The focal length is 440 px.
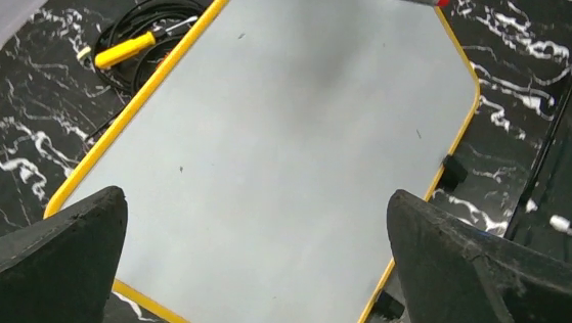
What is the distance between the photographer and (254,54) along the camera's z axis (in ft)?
0.971

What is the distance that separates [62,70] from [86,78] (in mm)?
44

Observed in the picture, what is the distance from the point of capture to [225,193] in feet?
0.970

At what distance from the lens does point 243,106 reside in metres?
0.296

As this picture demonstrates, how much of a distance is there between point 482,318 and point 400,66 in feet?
1.072

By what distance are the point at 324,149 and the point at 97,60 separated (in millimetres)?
362

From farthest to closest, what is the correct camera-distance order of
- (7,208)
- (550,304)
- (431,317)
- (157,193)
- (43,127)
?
(43,127) > (7,208) > (157,193) > (431,317) > (550,304)

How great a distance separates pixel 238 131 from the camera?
0.970ft

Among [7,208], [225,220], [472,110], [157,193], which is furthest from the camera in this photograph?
[7,208]

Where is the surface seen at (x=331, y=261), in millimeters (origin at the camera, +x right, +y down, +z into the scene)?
(35, 80, 362)

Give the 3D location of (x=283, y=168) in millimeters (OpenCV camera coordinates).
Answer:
(-2, 5, 322)

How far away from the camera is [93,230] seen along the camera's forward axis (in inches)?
4.60

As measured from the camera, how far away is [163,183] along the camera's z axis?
0.880 ft

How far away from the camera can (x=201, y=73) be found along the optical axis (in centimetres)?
27.4

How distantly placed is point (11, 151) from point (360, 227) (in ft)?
1.465

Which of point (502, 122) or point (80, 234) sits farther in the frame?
point (502, 122)

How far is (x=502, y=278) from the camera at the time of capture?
0.264ft

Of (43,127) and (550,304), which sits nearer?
(550,304)

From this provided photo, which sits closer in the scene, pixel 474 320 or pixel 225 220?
pixel 474 320

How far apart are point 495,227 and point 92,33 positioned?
1.863ft

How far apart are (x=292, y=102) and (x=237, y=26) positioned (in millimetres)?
68

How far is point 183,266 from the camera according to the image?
0.283 meters

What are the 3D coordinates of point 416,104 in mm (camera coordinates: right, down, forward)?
(119, -52, 409)
